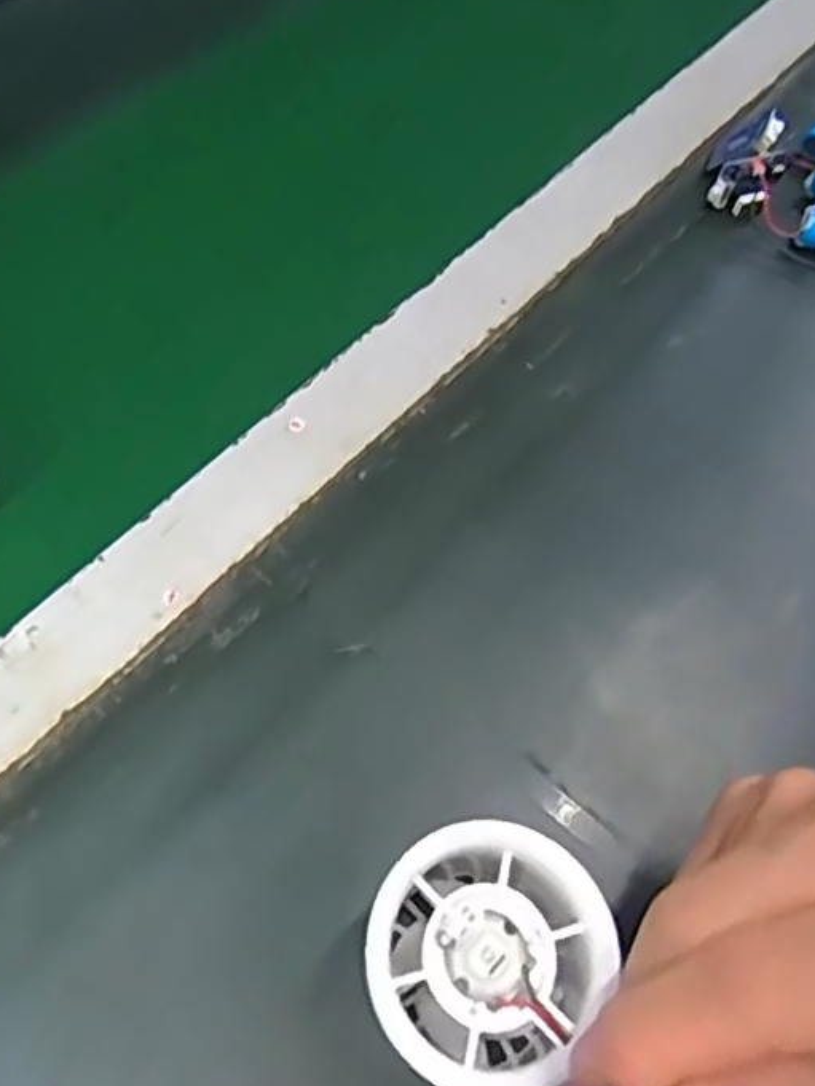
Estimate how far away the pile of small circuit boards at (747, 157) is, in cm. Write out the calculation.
Edge pixels: (776, 108), (715, 211)
Real size ~ 5.1 cm
Size in the image = sqrt((776 - 715)**2 + (211 - 108)**2) = 120 px
Focal length ~ 950 px
Distance = focal length * real size / size in the image = 950 * 5.1 / 120 = 40.4 cm
